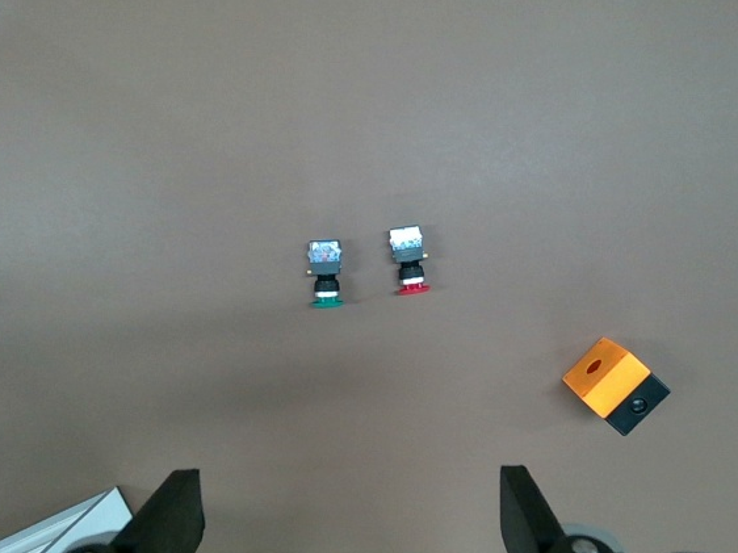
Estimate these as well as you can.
**From where this photo was taken, how far away is point 493,197 (cm)? Number only.**
59.1

**how far away is point 234,531 from the camera in this shot
Give it in cm. Number only.**
66.7

**Point 625,494 is how far from the camera (cm)? Number only.**
62.2

